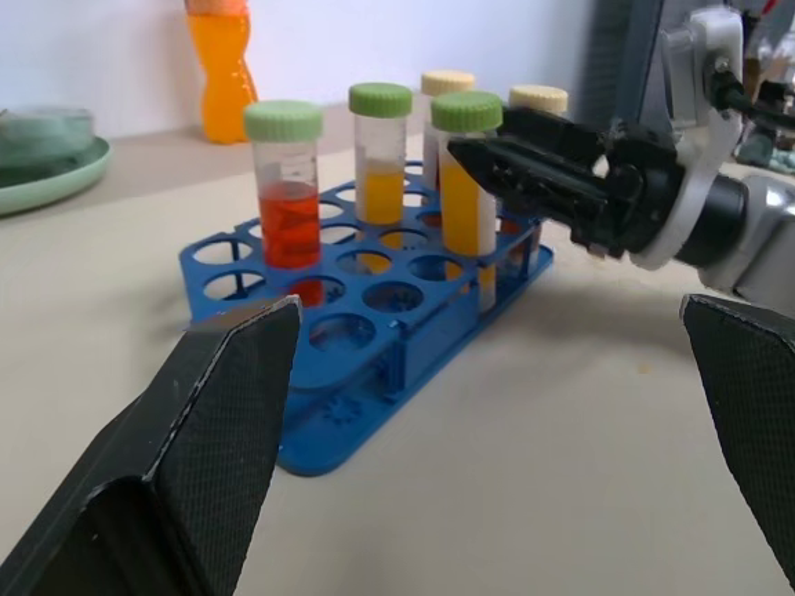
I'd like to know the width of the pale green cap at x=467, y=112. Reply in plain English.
The width across the pale green cap at x=467, y=112 works out to 3.2 cm.

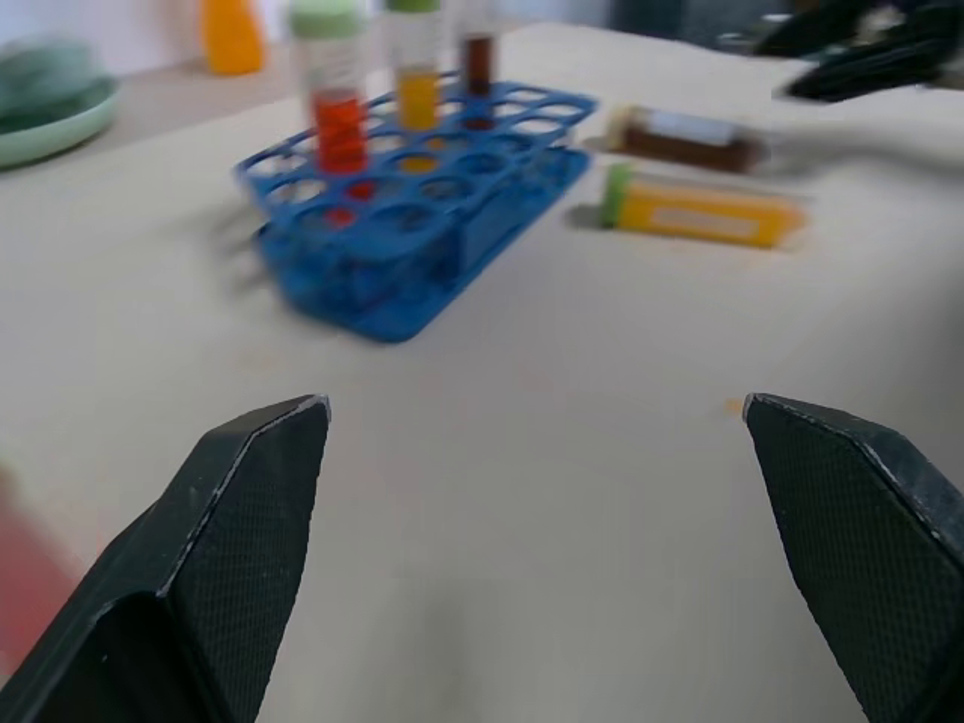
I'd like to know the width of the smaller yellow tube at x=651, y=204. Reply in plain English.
The width across the smaller yellow tube at x=651, y=204 works out to 2.9 cm.

